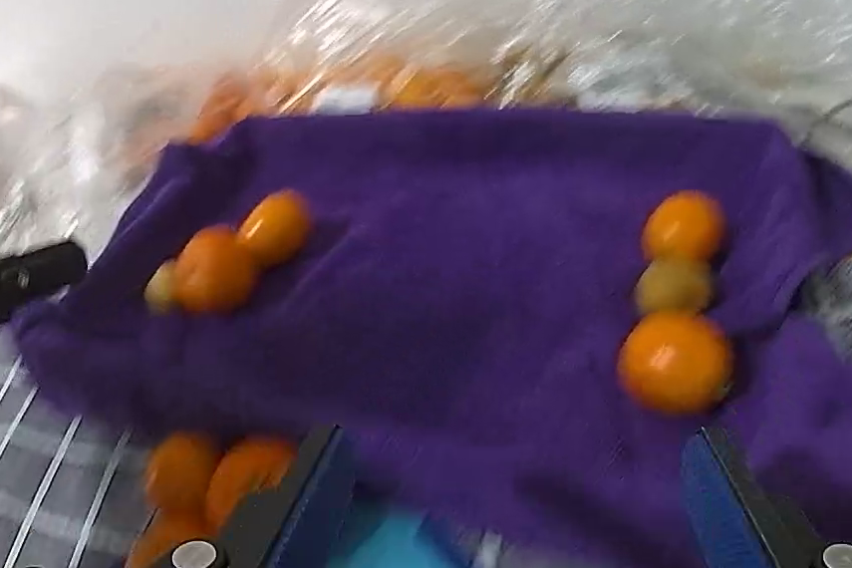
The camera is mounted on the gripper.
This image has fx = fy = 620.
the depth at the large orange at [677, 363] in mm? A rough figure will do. 187 millimeters
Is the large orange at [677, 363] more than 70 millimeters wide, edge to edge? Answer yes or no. No
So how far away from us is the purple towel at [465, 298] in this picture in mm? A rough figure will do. 261 millimeters
